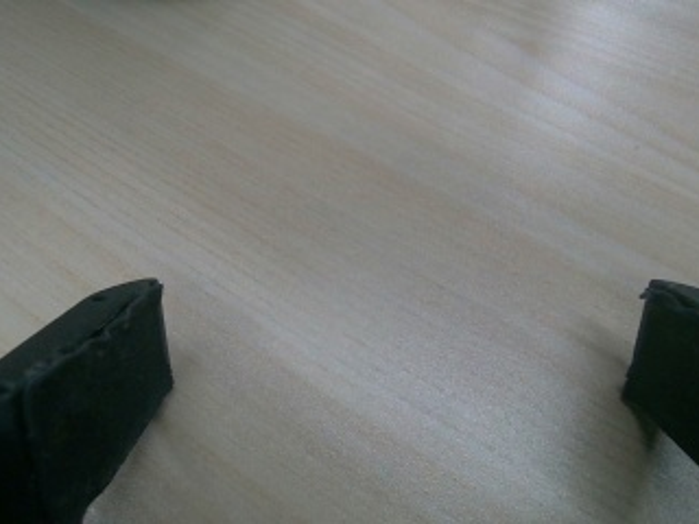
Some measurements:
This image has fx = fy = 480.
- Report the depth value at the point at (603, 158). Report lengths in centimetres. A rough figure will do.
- 12 cm
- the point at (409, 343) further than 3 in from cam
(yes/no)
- yes
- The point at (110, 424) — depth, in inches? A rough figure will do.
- 3 in
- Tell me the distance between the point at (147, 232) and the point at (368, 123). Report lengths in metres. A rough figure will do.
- 0.06 m
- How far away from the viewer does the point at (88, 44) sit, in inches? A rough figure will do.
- 6 in
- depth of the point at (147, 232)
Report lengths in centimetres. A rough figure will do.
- 11 cm
